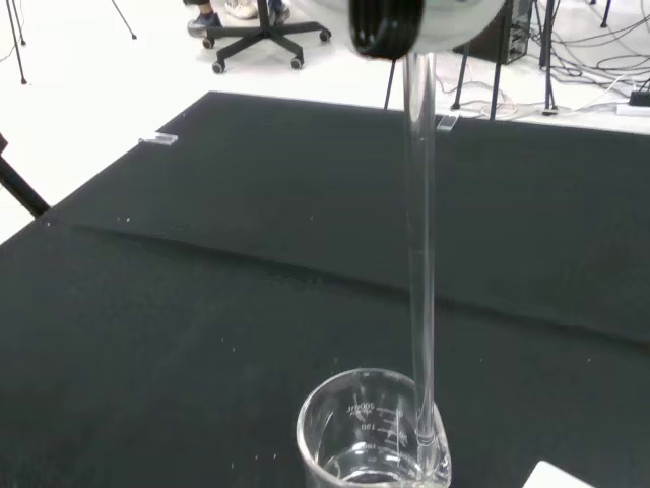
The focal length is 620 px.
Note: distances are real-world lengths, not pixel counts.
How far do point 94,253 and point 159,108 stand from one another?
220.0 centimetres

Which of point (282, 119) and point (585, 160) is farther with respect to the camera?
point (282, 119)

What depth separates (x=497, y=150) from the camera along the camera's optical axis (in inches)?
27.08

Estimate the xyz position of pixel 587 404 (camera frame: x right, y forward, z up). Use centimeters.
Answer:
(17.0, 41.0, -10.4)

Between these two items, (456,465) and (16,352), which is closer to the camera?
(456,465)

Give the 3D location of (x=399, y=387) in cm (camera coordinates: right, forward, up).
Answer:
(3.6, 31.5, -7.3)

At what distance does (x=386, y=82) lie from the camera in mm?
2671

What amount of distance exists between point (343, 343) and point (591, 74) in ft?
8.43

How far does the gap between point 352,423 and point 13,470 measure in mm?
229

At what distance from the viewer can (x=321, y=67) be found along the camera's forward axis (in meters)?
2.88

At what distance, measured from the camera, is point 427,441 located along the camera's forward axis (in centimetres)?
29.1

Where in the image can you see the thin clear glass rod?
(420, 264)

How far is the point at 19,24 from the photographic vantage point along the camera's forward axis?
12.248 ft

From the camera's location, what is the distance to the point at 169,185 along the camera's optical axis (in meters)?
0.68

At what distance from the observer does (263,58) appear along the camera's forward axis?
118.81 inches

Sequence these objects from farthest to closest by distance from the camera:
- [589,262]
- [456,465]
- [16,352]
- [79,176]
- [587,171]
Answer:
[79,176] → [587,171] → [589,262] → [16,352] → [456,465]

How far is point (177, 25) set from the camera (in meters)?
3.54

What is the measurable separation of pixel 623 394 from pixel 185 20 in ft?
11.86
